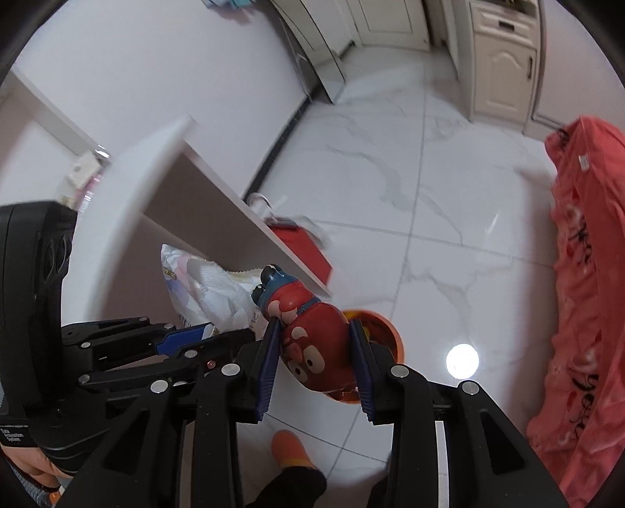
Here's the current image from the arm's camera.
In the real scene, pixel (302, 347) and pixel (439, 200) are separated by 939 millimeters, point to point.
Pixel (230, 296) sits 146 millimeters from the camera.
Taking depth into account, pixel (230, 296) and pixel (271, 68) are 1447 millimeters apart.
